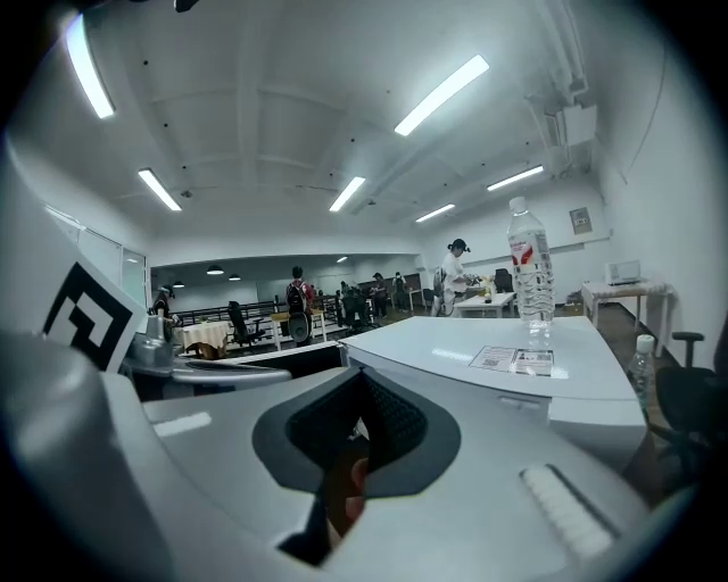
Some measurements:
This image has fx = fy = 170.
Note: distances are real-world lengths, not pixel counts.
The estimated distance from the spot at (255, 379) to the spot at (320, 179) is 4.4 metres.
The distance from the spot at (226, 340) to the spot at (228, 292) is 1.6 metres.
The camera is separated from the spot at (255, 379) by 0.1 metres.
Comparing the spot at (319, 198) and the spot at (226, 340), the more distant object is the spot at (319, 198).
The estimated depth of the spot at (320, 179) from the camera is 3.5 metres.
